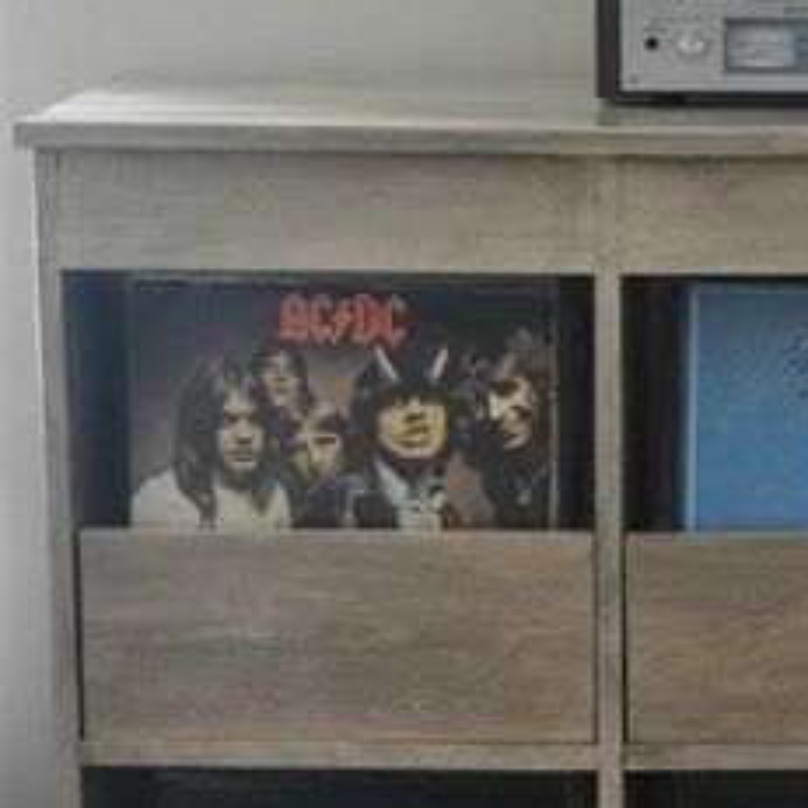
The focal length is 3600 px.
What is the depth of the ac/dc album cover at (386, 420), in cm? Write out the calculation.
Endpoints: (125, 397), (586, 397)
Actual size ~ 29.8 cm
Size in pixels = 586 - 125 = 461 px
Depth = focal length * actual size / size in pixels = 3600 * 29.8 / 461 = 232.7 cm
